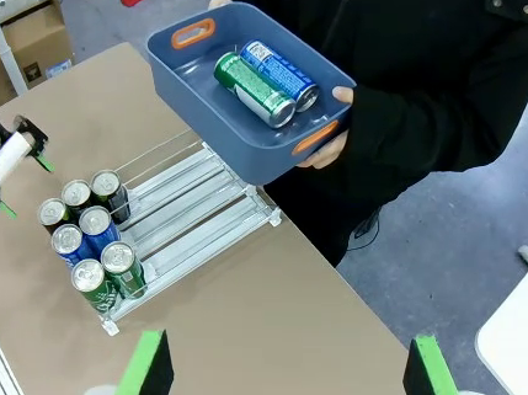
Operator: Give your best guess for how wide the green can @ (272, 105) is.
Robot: 48mm
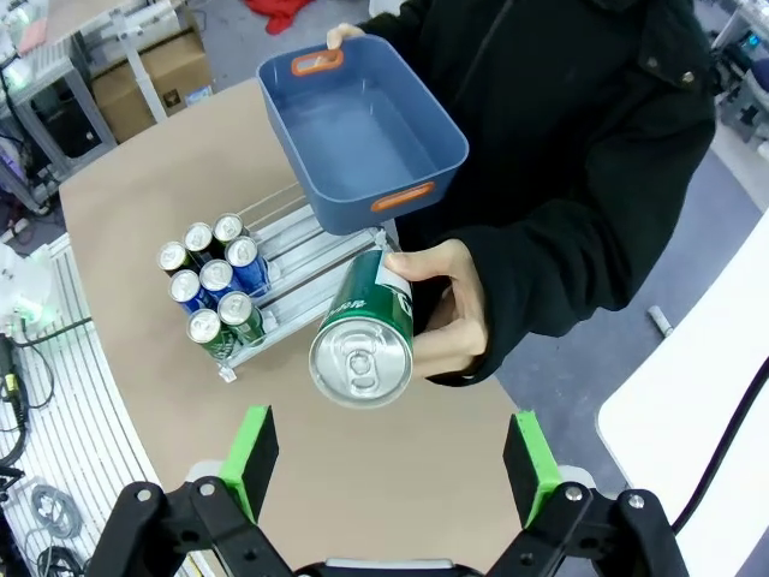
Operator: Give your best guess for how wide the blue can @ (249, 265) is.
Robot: 52mm
